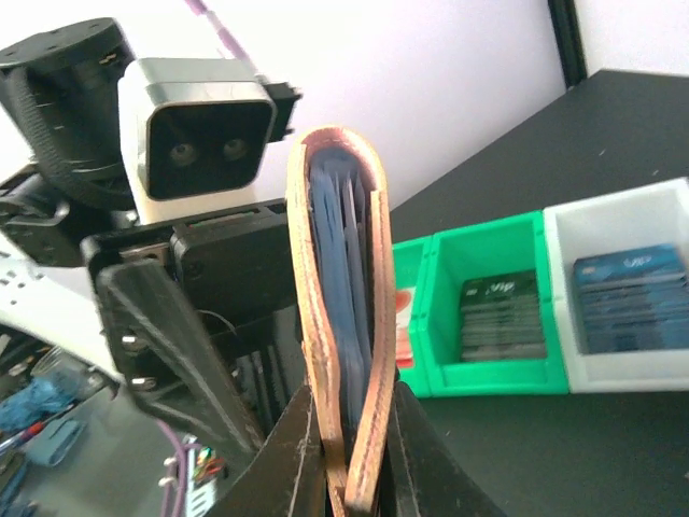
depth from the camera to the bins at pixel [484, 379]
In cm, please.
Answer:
Estimated at 38.1 cm.
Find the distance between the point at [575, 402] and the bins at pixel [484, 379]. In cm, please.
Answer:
Estimated: 7.8 cm.
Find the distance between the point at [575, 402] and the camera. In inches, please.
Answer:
Approximately 14.3 in.
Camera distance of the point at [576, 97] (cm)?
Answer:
About 70.9 cm from the camera.
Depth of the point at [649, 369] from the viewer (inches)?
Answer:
It's about 12.5 in away.
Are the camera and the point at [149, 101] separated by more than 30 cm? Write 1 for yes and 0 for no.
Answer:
0
